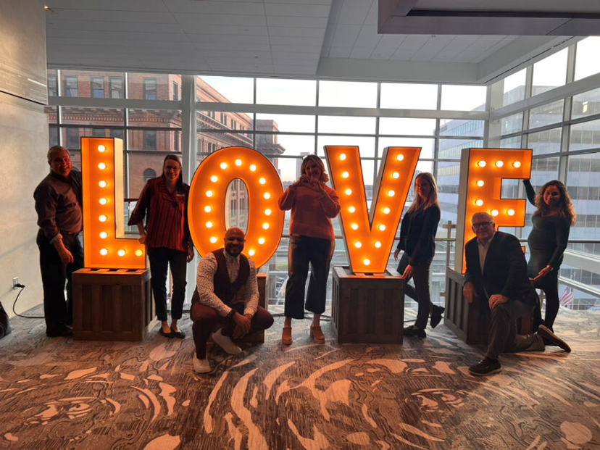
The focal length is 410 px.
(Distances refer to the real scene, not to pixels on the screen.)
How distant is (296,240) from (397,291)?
1.04m

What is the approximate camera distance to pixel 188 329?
4.03m

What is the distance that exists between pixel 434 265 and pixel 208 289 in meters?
8.27

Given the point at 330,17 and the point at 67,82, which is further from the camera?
the point at 67,82

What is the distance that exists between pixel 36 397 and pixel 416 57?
788 centimetres

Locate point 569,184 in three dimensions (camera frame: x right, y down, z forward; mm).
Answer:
(4838, -729, 7398)

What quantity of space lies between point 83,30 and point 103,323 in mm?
4475

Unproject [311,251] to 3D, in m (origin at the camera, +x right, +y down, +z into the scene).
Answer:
(0.10, 0.23, 3.66)

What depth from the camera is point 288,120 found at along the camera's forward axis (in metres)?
9.23

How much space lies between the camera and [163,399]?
8.91 ft

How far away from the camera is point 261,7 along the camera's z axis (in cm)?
487

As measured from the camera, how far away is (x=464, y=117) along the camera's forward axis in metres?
9.46

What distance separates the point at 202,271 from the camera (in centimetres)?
313

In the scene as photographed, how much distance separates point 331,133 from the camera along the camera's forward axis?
934 cm

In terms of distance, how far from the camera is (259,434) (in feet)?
7.76

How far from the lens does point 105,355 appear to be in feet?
11.1

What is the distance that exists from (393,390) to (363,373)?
309 mm

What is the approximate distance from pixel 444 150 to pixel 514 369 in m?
7.21

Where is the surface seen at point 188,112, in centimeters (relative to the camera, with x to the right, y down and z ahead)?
(-239, -240, 878)

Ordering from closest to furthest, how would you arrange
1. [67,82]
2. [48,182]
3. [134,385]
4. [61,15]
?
[134,385] → [48,182] → [61,15] → [67,82]

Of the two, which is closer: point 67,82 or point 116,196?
point 116,196

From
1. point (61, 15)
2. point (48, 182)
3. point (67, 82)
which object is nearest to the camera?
point (48, 182)

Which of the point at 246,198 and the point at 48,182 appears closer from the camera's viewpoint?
the point at 48,182
